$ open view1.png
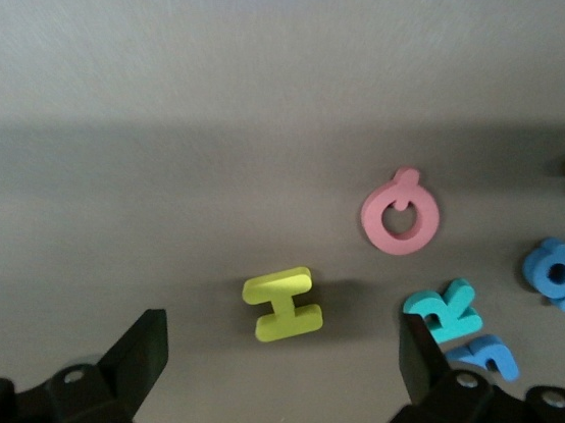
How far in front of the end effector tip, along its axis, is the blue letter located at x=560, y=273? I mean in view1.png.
0.021 metres.
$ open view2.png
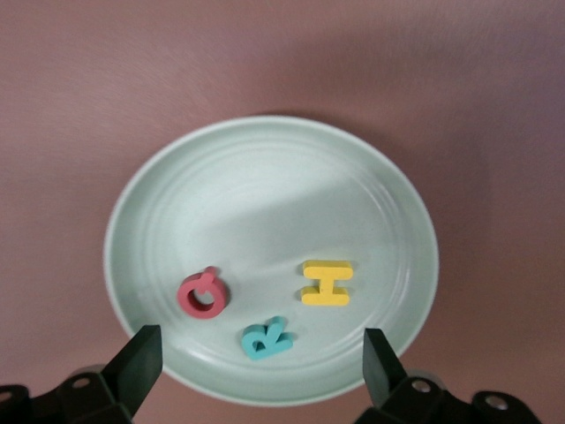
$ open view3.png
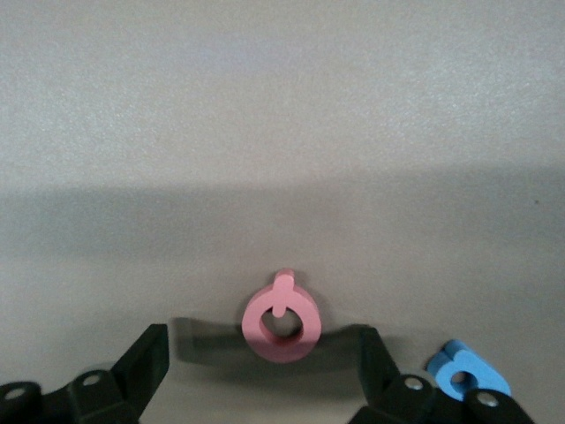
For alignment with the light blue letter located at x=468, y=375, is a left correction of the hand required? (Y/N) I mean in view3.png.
N.
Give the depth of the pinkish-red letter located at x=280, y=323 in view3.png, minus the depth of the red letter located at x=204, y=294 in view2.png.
-0.088 metres.
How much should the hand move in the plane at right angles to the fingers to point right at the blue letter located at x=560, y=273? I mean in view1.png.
0.128 metres right and 0.018 metres up.
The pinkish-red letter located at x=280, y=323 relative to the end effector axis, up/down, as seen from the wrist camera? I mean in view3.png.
0.017 metres up.
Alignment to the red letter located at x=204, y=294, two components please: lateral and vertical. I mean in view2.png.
0.046 metres left and 0.001 metres up.
